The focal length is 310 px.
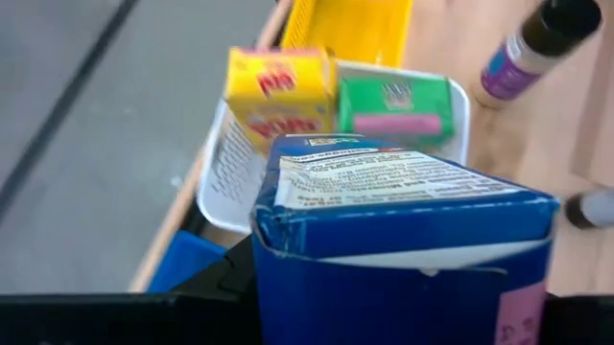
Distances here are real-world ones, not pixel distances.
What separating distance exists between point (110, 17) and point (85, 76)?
0.963ft

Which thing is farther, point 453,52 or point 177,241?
point 453,52

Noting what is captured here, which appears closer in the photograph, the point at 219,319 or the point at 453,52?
the point at 219,319

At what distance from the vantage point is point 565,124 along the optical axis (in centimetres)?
31.8

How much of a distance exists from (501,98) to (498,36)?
9.1 centimetres

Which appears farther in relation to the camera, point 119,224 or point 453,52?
point 119,224

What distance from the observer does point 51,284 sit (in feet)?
3.623

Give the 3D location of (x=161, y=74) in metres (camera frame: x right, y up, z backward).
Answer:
(-0.614, 0.421, -1.280)

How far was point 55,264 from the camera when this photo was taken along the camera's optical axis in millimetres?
1120

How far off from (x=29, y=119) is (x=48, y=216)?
431mm

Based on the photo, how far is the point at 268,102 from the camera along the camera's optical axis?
20.4 centimetres

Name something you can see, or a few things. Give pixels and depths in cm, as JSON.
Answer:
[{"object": "yellow box", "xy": [279, 91], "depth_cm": 20.1}, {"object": "green box", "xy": [393, 107], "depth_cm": 19.3}, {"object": "blue box", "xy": [403, 220], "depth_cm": 4.6}]

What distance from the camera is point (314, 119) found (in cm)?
22.0

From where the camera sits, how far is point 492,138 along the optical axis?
1.044ft

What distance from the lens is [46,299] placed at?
36mm

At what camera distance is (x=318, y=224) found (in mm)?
46

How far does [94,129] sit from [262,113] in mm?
1326

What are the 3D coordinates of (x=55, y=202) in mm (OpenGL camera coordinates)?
(-974, -103, -1175)
